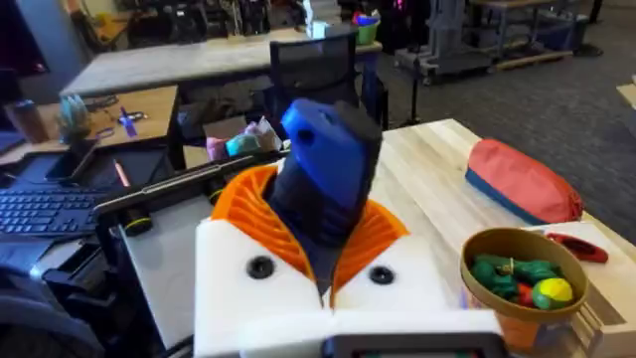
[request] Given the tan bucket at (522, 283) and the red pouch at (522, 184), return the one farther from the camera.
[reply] The more distant is the red pouch.
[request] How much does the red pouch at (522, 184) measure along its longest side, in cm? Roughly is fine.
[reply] Roughly 23 cm.
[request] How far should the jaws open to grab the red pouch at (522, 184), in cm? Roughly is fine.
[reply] About 10 cm, judging by the image.
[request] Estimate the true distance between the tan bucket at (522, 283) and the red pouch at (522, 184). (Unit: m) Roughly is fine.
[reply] 0.24 m or so.
